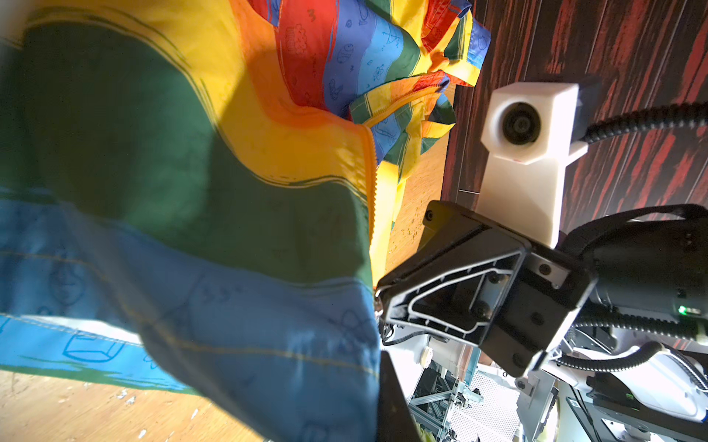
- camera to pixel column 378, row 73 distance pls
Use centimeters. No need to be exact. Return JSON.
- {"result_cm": 27}
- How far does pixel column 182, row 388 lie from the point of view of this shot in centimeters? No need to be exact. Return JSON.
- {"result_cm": 19}
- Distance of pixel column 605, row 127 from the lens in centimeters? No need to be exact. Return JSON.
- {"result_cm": 13}
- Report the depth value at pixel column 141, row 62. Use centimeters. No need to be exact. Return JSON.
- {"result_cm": 8}
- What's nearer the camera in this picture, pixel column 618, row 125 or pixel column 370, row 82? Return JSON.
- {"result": "pixel column 618, row 125"}
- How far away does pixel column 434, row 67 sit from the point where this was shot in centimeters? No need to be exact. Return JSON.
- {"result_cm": 36}
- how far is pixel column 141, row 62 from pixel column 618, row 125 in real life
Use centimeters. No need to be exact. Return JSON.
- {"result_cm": 21}
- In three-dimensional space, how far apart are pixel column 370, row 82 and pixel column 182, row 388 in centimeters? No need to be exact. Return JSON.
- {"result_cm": 31}
